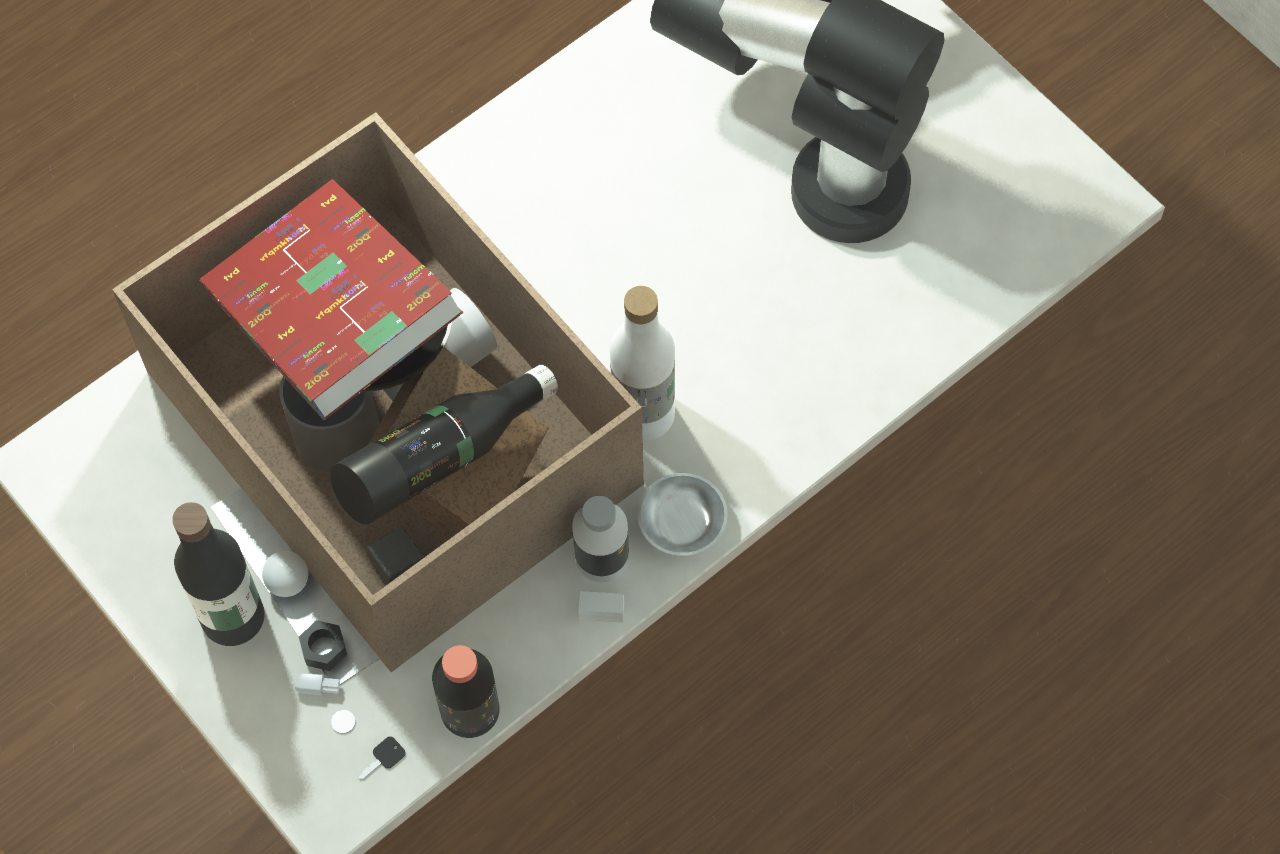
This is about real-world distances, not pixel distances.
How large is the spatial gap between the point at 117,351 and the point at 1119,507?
1329 millimetres

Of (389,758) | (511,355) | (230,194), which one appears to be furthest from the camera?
(230,194)

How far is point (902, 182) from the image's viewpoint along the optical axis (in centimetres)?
252.6

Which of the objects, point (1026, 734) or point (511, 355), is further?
point (1026, 734)

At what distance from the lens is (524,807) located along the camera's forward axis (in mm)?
3108

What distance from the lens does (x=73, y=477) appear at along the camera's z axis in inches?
96.01

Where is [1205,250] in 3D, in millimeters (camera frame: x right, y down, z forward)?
(761, -237, 3426)

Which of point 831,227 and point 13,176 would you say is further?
point 13,176

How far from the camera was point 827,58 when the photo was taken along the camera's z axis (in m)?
2.33

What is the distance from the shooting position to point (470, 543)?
88.31 inches

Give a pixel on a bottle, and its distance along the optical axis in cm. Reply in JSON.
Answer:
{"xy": [433, 446], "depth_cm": 223.9}

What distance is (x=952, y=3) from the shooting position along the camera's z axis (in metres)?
3.60

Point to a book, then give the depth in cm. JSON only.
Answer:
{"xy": [330, 298], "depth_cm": 228.9}

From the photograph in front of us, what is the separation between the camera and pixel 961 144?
258.5cm

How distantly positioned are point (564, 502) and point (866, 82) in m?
0.47

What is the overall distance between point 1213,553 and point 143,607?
1470mm

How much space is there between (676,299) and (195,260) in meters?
0.47

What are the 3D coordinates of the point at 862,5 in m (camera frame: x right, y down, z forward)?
(0.203, -0.385, 2.324)

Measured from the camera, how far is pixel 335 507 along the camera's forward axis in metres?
2.42
